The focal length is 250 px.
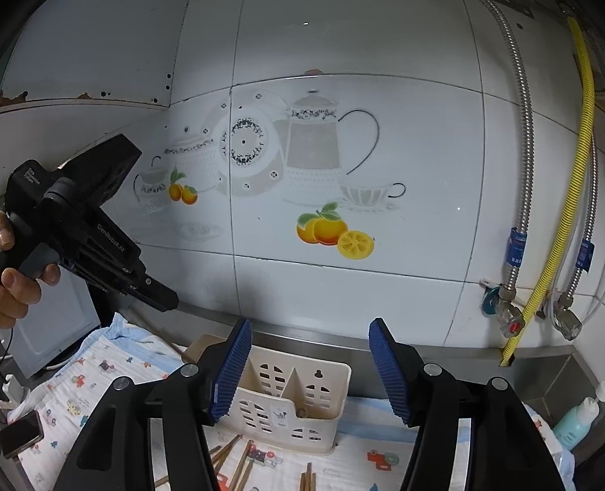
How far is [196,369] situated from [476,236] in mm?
320

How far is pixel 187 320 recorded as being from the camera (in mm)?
400

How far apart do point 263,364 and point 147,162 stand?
387 millimetres

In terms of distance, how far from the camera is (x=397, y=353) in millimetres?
85

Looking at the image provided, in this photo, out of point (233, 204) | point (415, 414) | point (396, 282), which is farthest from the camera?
point (233, 204)

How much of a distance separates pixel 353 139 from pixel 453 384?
0.886 feet

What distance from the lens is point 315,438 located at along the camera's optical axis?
232 mm

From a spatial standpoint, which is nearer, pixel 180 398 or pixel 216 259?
pixel 180 398

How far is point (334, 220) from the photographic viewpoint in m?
0.304

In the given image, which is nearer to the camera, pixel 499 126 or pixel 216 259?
pixel 499 126

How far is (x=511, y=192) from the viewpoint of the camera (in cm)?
22.3

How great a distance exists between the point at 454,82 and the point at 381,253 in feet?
0.807

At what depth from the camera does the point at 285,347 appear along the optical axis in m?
0.351

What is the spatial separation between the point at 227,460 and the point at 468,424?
14.83 inches

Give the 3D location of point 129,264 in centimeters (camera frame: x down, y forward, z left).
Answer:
(1.1, 14.4, 12.3)

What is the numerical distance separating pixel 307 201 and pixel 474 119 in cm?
24.3

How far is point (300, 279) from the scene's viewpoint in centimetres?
34.2

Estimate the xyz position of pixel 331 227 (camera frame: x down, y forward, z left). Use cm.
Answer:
(-2.3, 30.8, -3.7)

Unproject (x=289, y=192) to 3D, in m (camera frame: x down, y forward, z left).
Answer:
(-0.069, 0.310, 0.016)

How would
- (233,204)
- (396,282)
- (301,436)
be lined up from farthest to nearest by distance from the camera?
(233,204), (396,282), (301,436)

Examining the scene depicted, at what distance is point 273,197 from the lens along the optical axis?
31.8 centimetres

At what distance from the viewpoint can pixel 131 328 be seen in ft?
1.483

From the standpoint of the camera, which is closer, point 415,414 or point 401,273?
point 415,414
